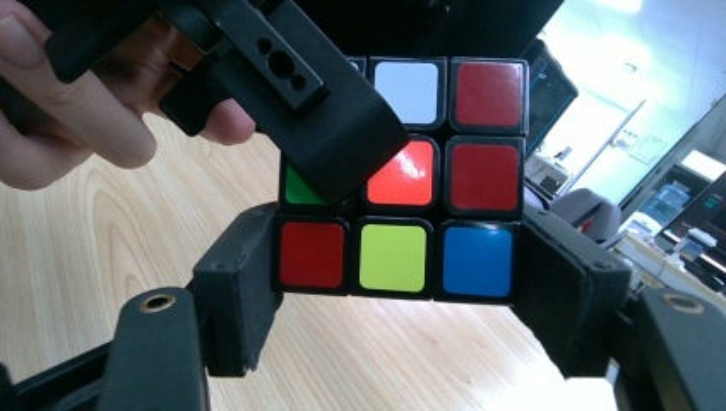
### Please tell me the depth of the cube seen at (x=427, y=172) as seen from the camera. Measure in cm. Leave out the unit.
8.7

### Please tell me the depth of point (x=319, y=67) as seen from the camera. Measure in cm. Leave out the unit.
7.6

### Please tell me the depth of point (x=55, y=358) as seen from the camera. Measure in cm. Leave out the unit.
17.2

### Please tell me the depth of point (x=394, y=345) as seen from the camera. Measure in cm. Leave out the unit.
30.7

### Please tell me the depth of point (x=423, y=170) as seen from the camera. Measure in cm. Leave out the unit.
8.8

